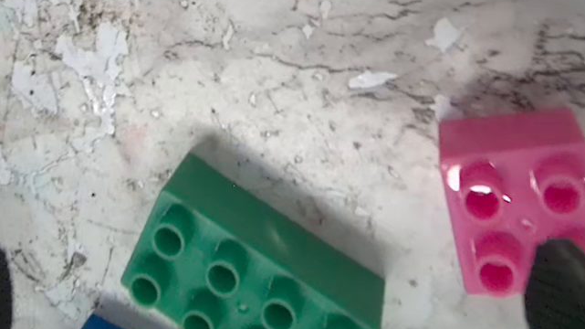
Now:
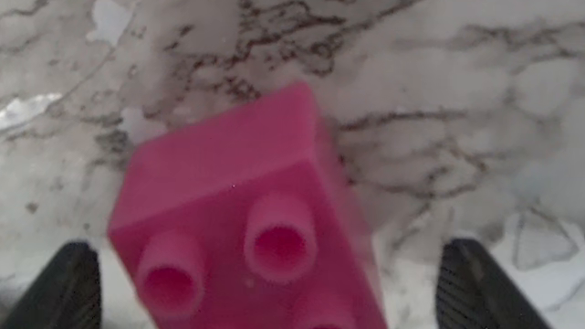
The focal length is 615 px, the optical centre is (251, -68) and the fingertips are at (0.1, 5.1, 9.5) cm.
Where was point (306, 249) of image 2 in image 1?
[578, 203]
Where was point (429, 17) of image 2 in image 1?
out of view
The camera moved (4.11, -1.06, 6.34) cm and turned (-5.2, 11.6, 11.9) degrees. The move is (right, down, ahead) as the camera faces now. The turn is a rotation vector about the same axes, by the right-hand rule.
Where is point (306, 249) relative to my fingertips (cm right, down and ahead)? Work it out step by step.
In image 1: (578, 203)
Lens distortion: small
With the camera's turn undone = (578, 203) rotated by (5.2, -11.6, -11.9) degrees = (462, 67)
Shift in y = 67 - 249 = -182 px
Pixels from centre = 67 - (-68) = 135 px
Depth = (focal length * move down - pixels from centre * move ahead) / shift = (615 * (-1.06) - 135 * 6.34) / (-182) = (-651.9 - 855.9) / (-182) = -1507.8 / (-182) = 8.3 cm
Right of the camera ~ 0.7 cm
Down from the camera ~ 4.0 cm
From the fingertips = (right, down, depth) - fingertips = (0.7, 4.0, 8.3) - (0.1, 5.1, 9.5) = (0.6, -1.1, -1.2) cm
Between the fingers? maybe
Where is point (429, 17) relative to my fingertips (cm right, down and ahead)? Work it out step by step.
In image 1: out of view, so can't triangulate
Depth ~ 9.6 cm
Right of the camera = (x - centre x) * depth / focal length = (429 - 251) * 9.6 / 615 = 2.8 cm
Down from the camera = (y - centre y) * depth / focal length = (17 - (-68)) * 9.6 / 615 = 1.3 cm
From the fingertips = (right, down, depth) - fingertips = (2.8, 1.3, 9.6) - (0.1, 5.1, 9.5) = (2.7, -3.8, 0.1) cm
Between the fingers? no
